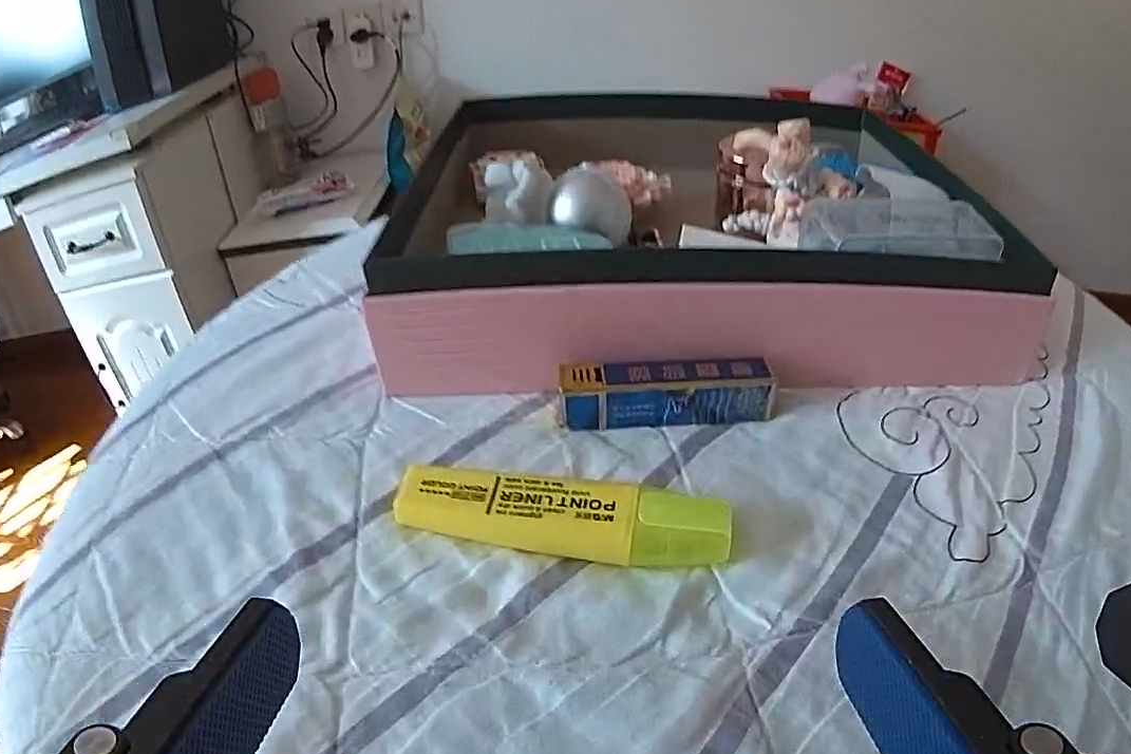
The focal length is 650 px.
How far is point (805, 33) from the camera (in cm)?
116.6
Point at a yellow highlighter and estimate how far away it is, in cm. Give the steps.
Position in the image: (580, 520)
Opposite edges: (398, 492), (731, 540)
Span in the image = sqrt((731 - 398)**2 + (540 - 492)**2) = 336 px
Actual span ~ 10.3 cm
Depth = focal length * actual span / span in the image = 650 * 10.3 / 336 = 19.9 cm
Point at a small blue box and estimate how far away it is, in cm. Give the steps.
Position in the image: (674, 391)
Opposite edges: (562, 397), (774, 389)
Span in the image = sqrt((774 - 562)**2 + (397 - 389)**2) = 212 px
Actual span ~ 7.7 cm
Depth = focal length * actual span / span in the image = 650 * 7.7 / 212 = 23.6 cm
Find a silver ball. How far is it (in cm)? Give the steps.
Position in the image: (586, 195)
Opposite edges: (553, 189), (632, 217)
Span in the image = sqrt((632 - 553)**2 + (217 - 189)**2) = 84 px
Actual span ~ 4.0 cm
Depth = focal length * actual span / span in the image = 650 * 4.0 / 84 = 31.0 cm
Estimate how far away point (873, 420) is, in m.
0.23
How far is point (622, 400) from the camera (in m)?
0.23
